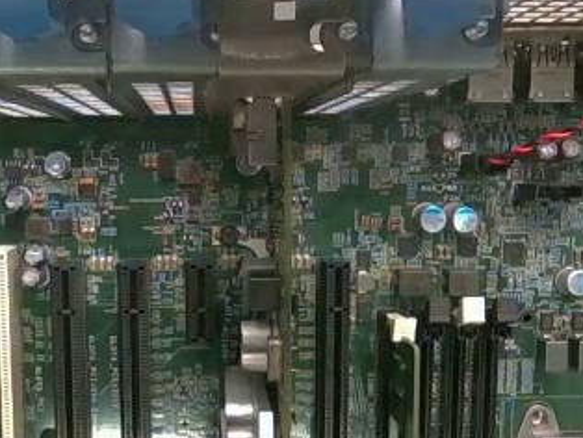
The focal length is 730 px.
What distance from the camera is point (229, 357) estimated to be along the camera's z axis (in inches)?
9.03

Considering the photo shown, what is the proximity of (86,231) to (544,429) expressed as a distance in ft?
0.52

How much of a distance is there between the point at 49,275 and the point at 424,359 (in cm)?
11.9

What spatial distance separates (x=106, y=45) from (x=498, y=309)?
149mm

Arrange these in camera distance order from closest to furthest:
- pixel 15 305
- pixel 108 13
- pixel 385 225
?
pixel 108 13 → pixel 15 305 → pixel 385 225

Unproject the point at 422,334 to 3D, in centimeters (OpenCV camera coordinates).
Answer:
(3.9, 3.5, 22.5)

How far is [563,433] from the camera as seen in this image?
0.24 meters

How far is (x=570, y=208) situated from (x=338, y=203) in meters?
0.07

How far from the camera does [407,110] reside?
23.2 cm

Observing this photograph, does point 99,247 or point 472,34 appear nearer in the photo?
point 472,34

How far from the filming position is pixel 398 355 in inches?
8.58

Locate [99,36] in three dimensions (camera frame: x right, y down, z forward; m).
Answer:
(-0.030, -0.029, 0.112)

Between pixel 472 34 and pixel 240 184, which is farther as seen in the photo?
pixel 240 184

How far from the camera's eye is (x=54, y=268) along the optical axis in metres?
0.21

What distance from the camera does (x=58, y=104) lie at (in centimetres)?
16.9

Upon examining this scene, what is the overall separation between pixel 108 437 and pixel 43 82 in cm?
13.9

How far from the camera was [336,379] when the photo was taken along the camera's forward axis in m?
0.23

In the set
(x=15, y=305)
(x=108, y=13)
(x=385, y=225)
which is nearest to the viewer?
(x=108, y=13)

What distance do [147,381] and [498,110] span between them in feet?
0.45

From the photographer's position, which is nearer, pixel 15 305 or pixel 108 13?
pixel 108 13

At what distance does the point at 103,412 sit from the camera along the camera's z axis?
22.5cm

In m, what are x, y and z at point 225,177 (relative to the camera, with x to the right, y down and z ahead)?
(-0.021, -0.013, 0.226)

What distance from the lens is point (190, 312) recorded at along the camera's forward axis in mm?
217
